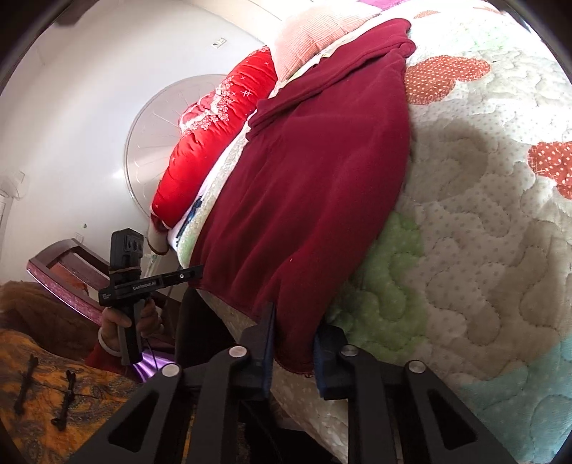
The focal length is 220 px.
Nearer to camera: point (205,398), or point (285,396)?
point (205,398)

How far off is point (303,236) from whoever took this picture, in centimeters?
about 14.4 cm

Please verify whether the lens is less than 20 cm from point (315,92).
nope

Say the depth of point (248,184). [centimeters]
about 28.4 cm

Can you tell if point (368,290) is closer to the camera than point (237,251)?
yep

